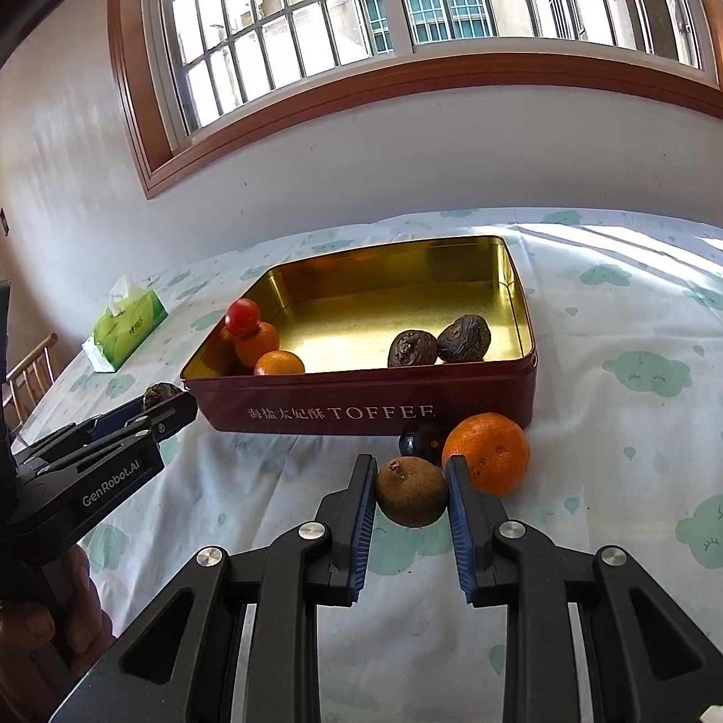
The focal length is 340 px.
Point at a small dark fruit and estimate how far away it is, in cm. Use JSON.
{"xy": [466, 340], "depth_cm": 21.2}
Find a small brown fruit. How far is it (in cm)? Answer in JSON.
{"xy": [410, 488], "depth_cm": 10.0}
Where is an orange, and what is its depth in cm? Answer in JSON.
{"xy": [494, 445], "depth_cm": 14.5}
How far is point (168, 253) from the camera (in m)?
0.796
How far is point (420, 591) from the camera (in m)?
0.131
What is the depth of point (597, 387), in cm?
19.6
